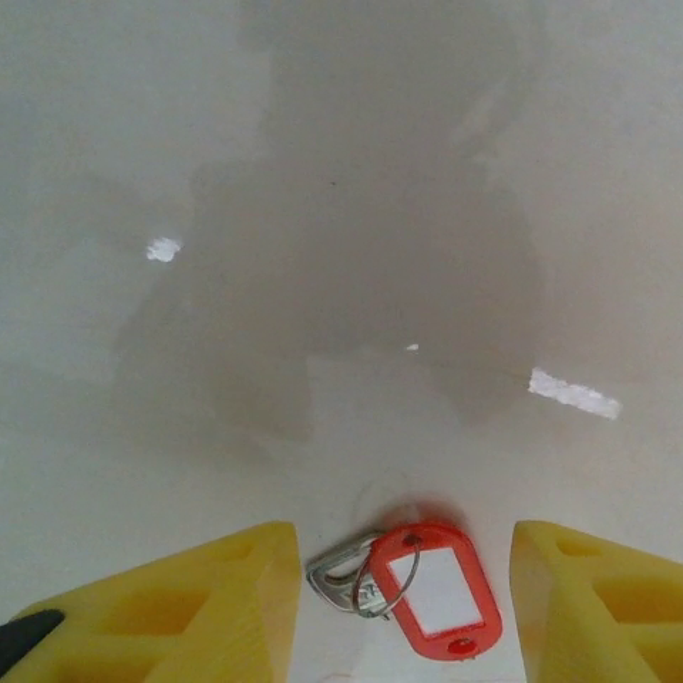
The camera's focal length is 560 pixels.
**How far ahead of your fingertips is the glossy red-tagged key at (430, 594), counting only the way the gripper faces? A rough figure will do.**
16 mm

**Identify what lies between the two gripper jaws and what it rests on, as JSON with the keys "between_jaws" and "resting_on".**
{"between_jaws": "red tag with a metal ring and a silver metal piece", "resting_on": "pale greyish surface"}

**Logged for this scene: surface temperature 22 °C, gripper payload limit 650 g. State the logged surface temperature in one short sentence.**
The logged surface temperature is 22 °C.

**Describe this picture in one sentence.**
Two yellow gripper fingers sit on either side of a red tag with a white label, which is attached by a ring to a silver metal piece on a pale, shiny surface.

**I'm the arm. In my wrist camera, how far is the glossy red-tagged key at (430, 594) above or below where I'm pointing? A rough figure will do.**
30 mm down

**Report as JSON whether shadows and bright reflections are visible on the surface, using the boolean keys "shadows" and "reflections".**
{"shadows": true, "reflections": true}

